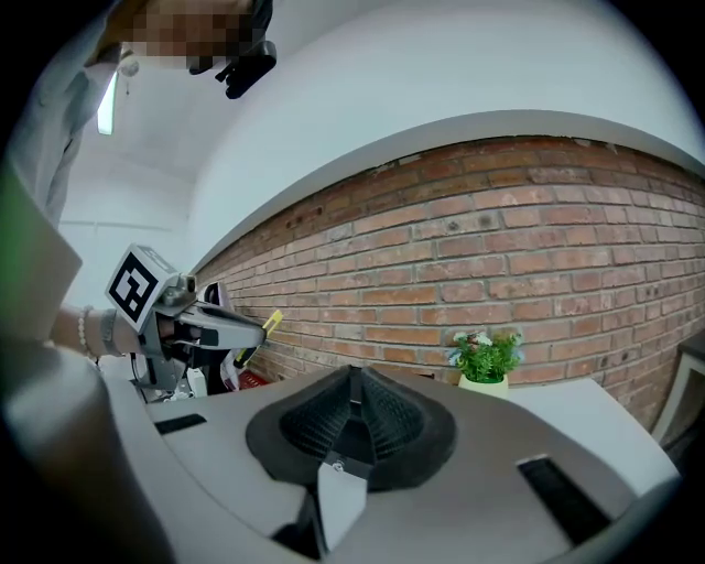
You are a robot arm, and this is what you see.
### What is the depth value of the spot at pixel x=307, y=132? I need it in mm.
497 millimeters

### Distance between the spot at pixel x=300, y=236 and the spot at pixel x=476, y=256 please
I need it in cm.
67.7 centimeters

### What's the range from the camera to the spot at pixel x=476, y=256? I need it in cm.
38.6 centimeters

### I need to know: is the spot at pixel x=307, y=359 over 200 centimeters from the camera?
No

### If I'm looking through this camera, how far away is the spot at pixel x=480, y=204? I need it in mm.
373 millimeters

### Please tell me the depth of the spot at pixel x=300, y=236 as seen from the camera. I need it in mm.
722 millimeters

